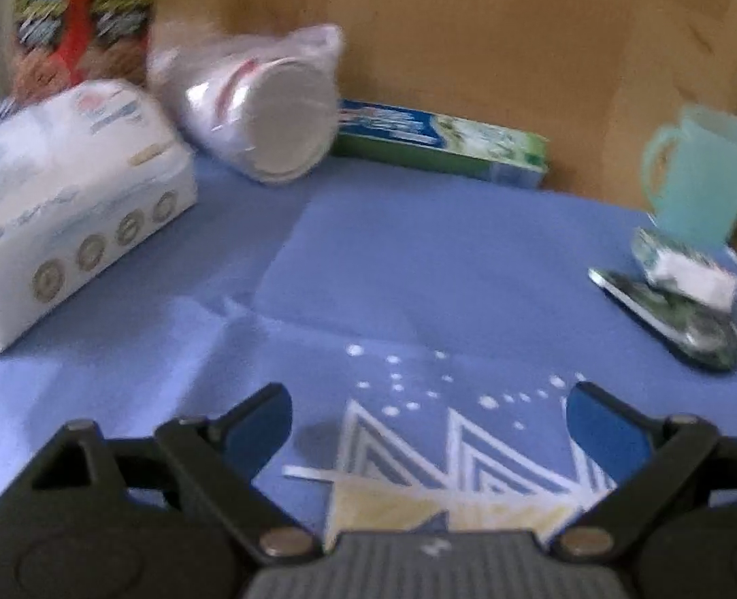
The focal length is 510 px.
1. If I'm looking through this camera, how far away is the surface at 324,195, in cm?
31.8cm or so.
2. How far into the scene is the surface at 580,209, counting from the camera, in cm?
Approximately 35.5cm.
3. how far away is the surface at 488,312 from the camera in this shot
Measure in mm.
It's roughly 231mm from the lens.
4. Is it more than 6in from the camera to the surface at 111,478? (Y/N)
N
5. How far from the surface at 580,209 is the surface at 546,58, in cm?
Somewhere around 14.7cm.
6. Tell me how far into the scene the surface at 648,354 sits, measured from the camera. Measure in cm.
Maybe 21.5cm.
